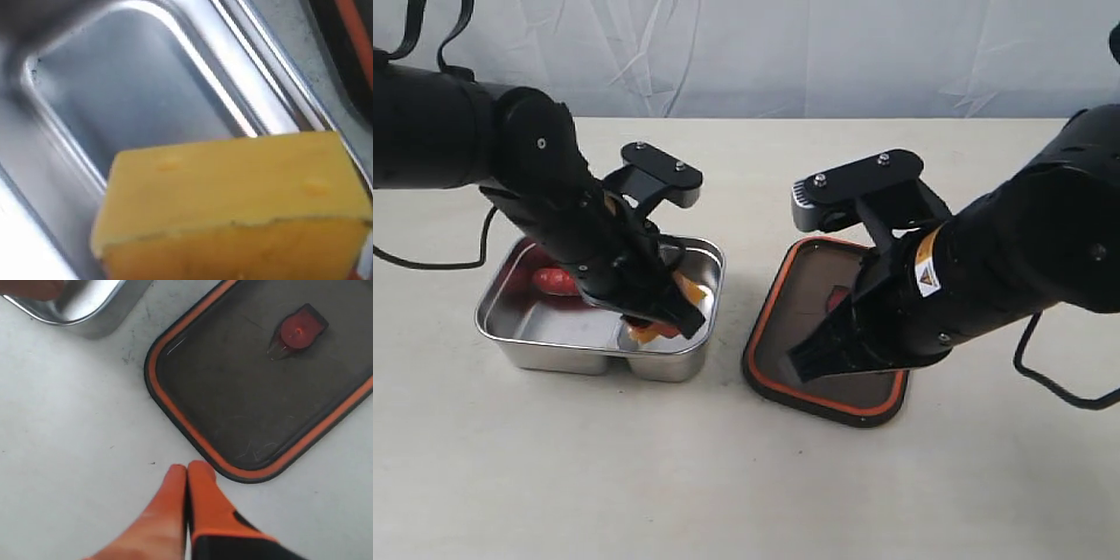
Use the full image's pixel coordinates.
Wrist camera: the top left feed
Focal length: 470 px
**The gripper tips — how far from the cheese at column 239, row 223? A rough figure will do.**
About 0.05 m

